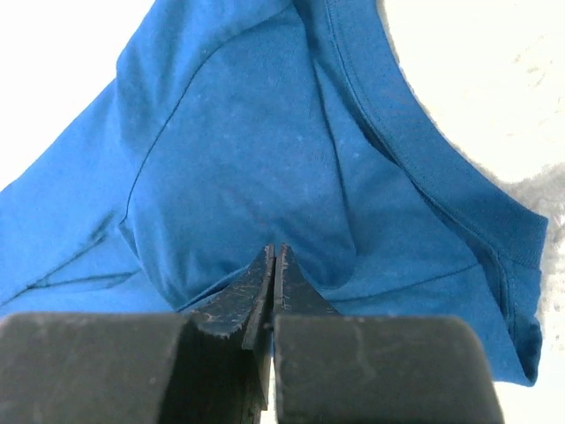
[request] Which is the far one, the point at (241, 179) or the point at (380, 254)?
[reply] The point at (241, 179) is deeper.
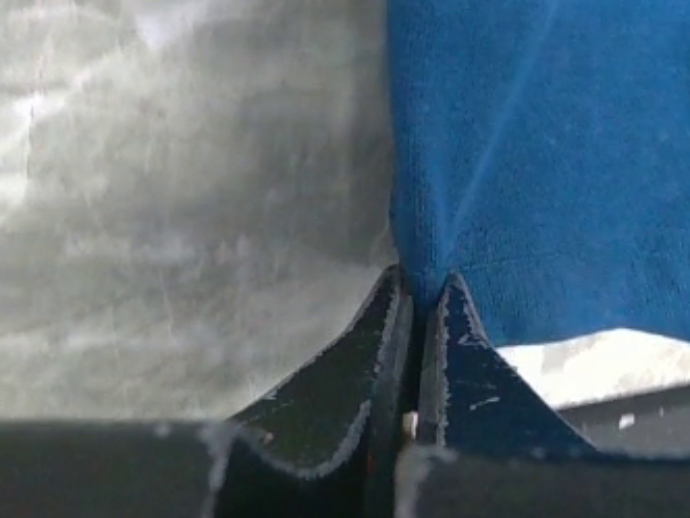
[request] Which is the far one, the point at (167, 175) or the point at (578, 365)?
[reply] The point at (578, 365) is deeper.
